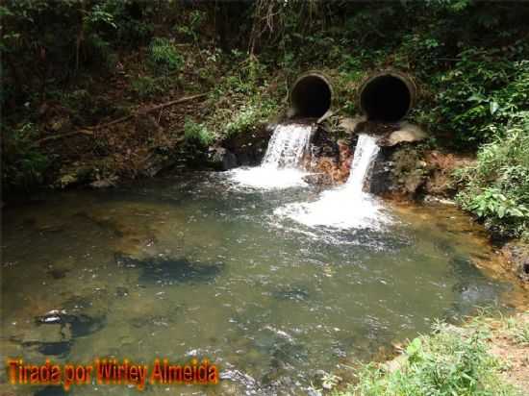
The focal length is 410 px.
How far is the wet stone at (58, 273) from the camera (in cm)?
493.2
